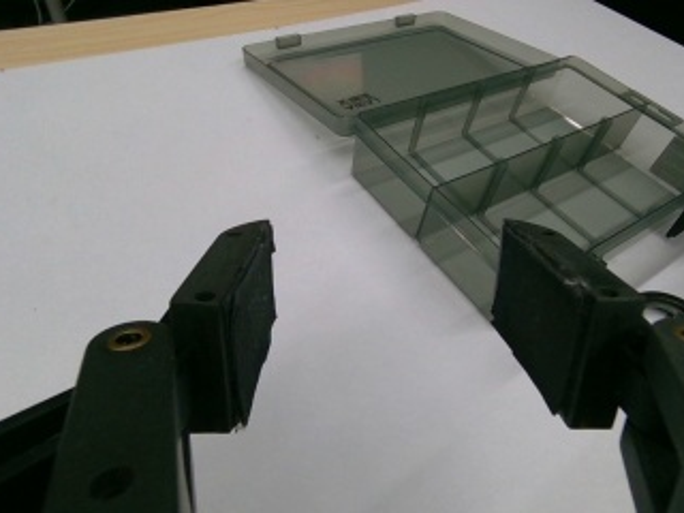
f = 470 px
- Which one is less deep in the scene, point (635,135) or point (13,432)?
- Point (13,432).
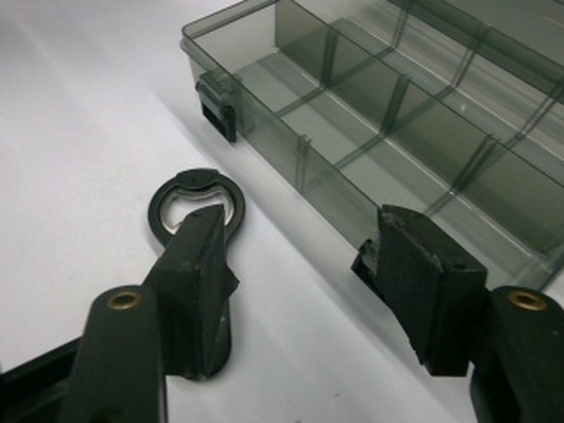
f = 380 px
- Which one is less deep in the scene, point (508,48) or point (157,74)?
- Point (508,48).
